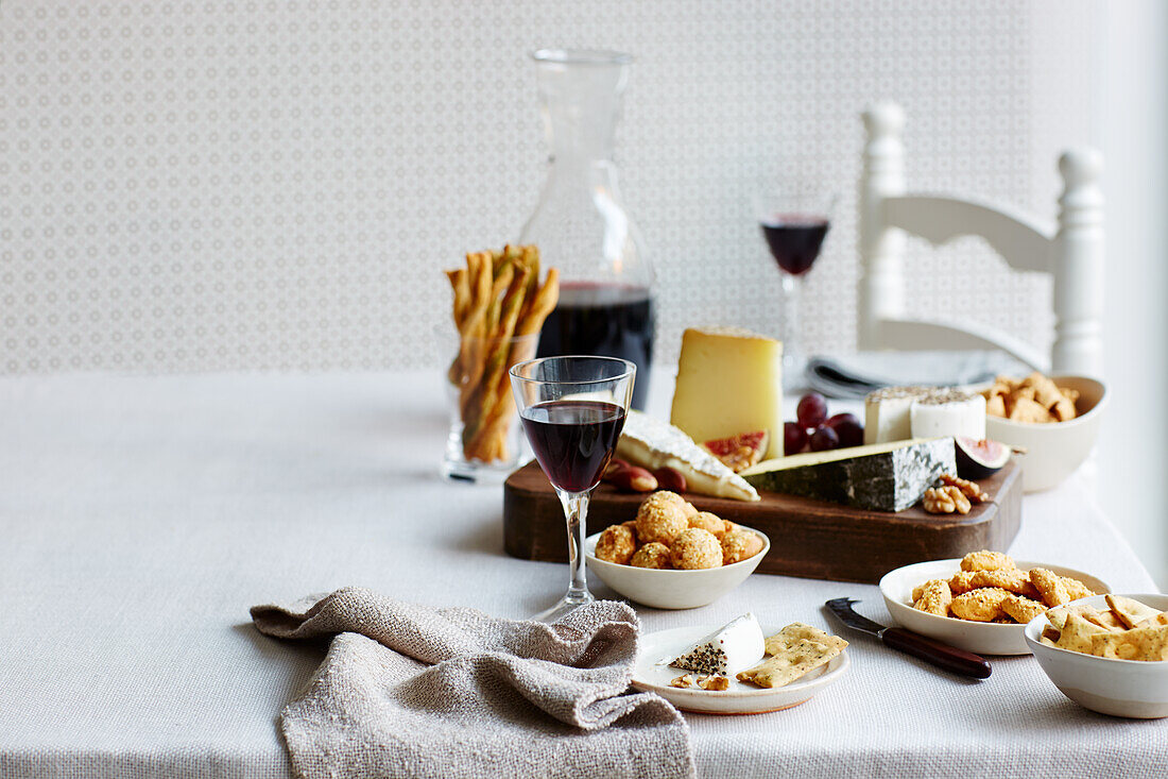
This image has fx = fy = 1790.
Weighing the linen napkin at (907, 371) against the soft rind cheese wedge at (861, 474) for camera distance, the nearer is the soft rind cheese wedge.
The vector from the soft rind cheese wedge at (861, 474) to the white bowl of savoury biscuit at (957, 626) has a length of 15.8 cm.
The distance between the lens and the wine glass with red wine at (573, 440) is 97.4 cm.
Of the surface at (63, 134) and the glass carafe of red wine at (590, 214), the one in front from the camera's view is the glass carafe of red wine at (590, 214).
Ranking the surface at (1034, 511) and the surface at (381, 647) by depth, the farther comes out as the surface at (1034, 511).
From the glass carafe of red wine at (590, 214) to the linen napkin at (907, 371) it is 34.9 cm.
